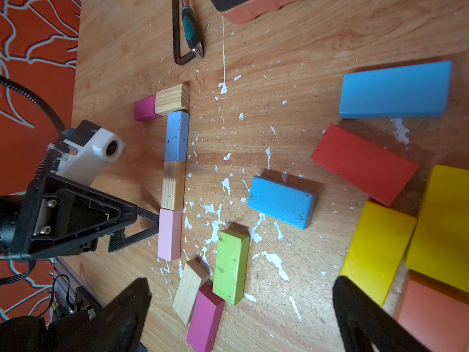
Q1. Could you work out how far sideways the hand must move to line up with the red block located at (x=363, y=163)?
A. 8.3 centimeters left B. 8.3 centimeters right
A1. B

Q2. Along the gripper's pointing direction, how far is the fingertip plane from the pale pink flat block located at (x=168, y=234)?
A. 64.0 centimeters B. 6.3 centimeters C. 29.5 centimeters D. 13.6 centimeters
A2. D

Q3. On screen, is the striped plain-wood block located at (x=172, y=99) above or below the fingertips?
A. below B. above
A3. B

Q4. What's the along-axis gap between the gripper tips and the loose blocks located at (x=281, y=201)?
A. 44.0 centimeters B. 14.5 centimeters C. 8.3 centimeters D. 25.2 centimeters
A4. C

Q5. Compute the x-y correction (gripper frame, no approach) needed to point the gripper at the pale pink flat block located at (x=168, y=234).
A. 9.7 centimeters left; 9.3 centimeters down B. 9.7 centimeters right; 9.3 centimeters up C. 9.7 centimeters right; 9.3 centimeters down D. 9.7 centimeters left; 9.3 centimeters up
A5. A

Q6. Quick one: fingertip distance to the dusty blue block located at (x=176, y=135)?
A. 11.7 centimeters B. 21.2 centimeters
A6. B

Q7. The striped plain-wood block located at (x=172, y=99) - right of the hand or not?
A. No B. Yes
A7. A

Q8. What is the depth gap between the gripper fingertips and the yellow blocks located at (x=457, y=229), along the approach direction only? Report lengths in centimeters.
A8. 2.5 centimeters

